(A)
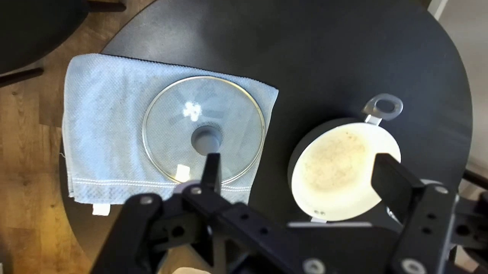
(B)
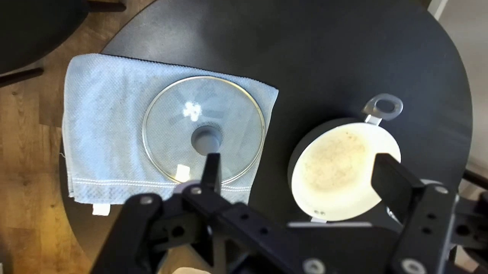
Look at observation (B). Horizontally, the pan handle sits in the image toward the right.
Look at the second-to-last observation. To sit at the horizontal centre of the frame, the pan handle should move left.
